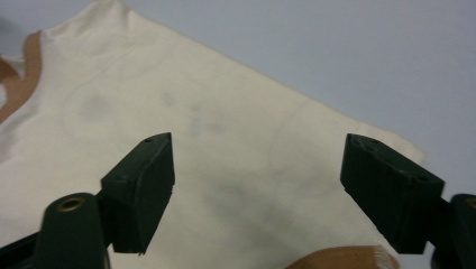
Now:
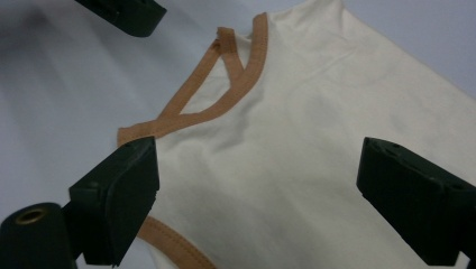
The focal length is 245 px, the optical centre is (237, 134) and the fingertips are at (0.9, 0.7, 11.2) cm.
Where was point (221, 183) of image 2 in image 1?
out of view
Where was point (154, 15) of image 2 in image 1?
out of view
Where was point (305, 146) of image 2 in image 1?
[75, 144]
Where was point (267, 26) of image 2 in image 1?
[40, 43]
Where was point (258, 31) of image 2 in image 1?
[29, 50]
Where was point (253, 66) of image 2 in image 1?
[26, 84]
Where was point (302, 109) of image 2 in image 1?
[76, 111]
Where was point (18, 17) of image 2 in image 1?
out of view
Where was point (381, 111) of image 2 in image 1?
[153, 93]
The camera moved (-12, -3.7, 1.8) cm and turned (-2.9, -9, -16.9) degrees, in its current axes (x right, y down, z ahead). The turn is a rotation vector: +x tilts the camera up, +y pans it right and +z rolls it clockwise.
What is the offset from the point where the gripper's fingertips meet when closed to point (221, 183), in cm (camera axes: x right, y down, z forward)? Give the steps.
Same point in image 1: out of view, so can't triangulate
Depth ≈ 14.3 cm
Right of the camera = (x − centre x) × depth ÷ focal length = (221 − 237) × 14.3 ÷ 245 = -0.9 cm
Down from the camera = (y − centre y) × depth ÷ focal length = (183 − 134) × 14.3 ÷ 245 = 2.9 cm
From the fingertips = (right, down, depth) − fingertips = (-0.9, 2.9, 14.3) − (0.9, 0.7, 11.2) = (-1.8, 2.2, 3.1) cm
Would the fingertips close on that exact spot? no
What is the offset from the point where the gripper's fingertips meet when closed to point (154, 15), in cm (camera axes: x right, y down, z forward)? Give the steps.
Same point in image 1: out of view, so can't triangulate
Depth ≈ 12.3 cm
Right of the camera = (x − centre x) × depth ÷ focal length = (154 − 237) × 12.3 ÷ 245 = -4.2 cm
Down from the camera = (y − centre y) × depth ÷ focal length = (15 − 134) × 12.3 ÷ 245 = -6.0 cm
From the fingertips = (right, down, depth) − fingertips = (-4.2, -6.0, 12.3) − (0.9, 0.7, 11.2) = (-5.1, -6.7, 1.1) cm
Would the fingertips close on that exact spot? no
